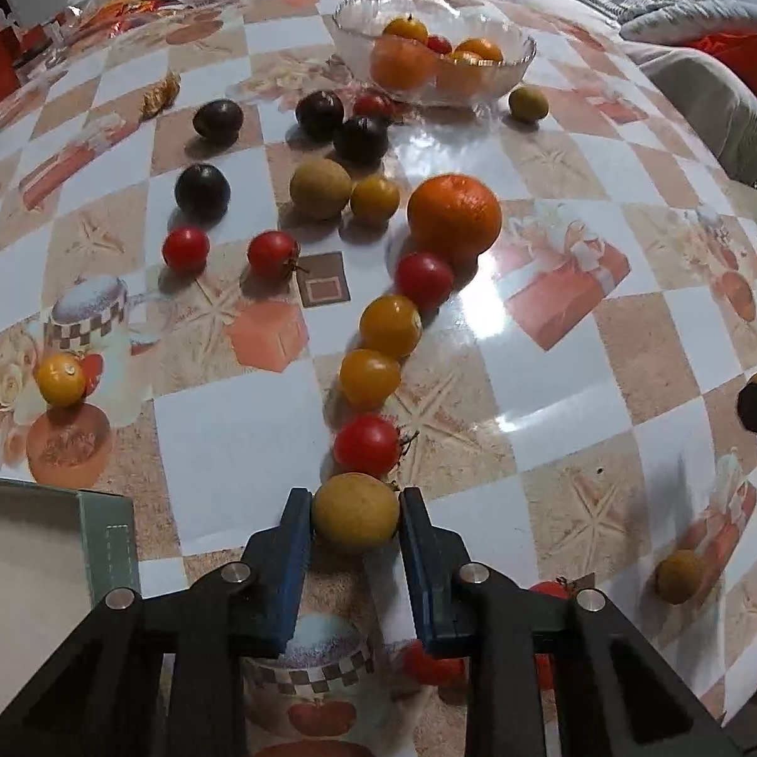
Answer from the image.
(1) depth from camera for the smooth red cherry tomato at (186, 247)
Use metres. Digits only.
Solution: 0.140
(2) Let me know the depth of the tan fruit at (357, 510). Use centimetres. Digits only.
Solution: 10.7
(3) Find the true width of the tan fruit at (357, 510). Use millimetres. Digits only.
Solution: 25
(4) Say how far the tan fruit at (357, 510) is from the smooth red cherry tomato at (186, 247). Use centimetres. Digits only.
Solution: 12.2
